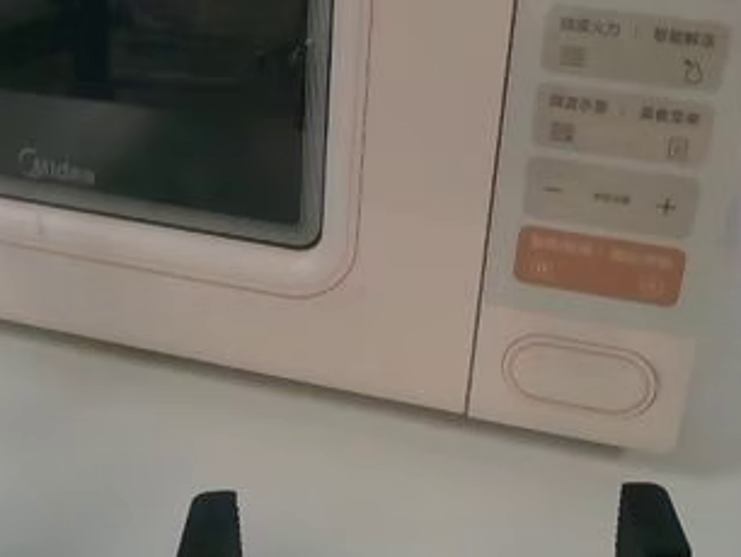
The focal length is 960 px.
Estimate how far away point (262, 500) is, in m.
0.34
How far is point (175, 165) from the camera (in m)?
0.38
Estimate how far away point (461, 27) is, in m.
0.32
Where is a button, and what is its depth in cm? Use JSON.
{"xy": [565, 374], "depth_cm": 36.0}
